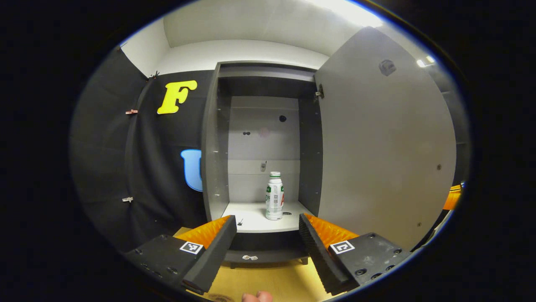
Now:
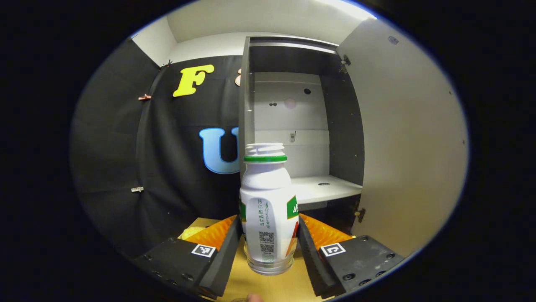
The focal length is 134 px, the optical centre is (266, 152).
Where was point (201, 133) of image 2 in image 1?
[182, 154]
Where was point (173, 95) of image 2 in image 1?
[157, 112]
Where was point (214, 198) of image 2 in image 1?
[195, 212]
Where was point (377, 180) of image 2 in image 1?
[329, 221]
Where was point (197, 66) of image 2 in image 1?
[182, 81]
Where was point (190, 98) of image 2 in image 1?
[173, 117]
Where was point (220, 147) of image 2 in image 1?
[199, 168]
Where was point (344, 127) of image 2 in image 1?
[311, 162]
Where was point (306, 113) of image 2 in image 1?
[279, 142]
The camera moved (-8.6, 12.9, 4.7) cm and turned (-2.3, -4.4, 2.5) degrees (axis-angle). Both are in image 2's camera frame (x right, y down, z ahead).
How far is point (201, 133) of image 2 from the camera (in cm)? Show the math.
In image 1: (182, 154)
Lens distortion: too large to triangulate
Depth: about 73.4 cm
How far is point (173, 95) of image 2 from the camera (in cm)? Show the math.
In image 1: (157, 112)
Lens distortion: too large to triangulate
Depth: about 71.2 cm
